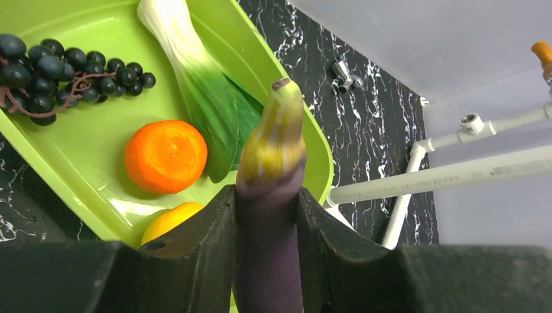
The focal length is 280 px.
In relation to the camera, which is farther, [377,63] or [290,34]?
[377,63]

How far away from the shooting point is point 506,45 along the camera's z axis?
641 mm

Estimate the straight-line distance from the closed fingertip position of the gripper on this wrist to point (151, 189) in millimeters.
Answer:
175

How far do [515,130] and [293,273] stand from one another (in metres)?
0.81

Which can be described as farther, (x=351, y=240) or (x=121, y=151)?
(x=121, y=151)

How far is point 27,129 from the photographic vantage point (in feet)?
0.82

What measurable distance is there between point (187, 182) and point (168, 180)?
0.074ft

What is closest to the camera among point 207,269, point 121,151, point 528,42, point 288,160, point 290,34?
point 207,269

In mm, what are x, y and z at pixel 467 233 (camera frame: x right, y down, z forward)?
(499, 189, 708)

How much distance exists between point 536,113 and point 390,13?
34.5 centimetres

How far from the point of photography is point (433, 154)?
0.81m

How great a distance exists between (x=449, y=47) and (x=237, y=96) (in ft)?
1.96

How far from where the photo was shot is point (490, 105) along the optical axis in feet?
2.42

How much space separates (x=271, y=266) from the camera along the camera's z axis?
0.13 m

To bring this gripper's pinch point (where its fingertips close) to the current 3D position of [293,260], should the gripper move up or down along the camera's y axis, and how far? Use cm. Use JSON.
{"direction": "down", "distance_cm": 3.1}

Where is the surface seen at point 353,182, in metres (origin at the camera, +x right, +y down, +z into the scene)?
(0.160, 0.044, 0.547)

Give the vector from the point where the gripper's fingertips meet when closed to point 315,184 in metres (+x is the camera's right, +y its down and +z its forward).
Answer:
(0.064, 0.017, 0.241)

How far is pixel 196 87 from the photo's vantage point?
32.2 cm

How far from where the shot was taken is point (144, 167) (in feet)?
0.87

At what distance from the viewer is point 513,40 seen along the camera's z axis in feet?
2.05

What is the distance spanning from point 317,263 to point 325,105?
0.49 metres

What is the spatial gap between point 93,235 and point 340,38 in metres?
0.61

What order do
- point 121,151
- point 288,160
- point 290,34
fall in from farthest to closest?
point 290,34 > point 121,151 > point 288,160

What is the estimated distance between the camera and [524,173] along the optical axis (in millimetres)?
252

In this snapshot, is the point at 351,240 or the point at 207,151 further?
the point at 207,151

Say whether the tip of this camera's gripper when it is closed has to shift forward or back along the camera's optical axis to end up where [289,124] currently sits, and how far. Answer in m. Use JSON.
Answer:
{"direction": "back", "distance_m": 0.040}

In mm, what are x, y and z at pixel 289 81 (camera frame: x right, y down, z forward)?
(7, -29, 103)
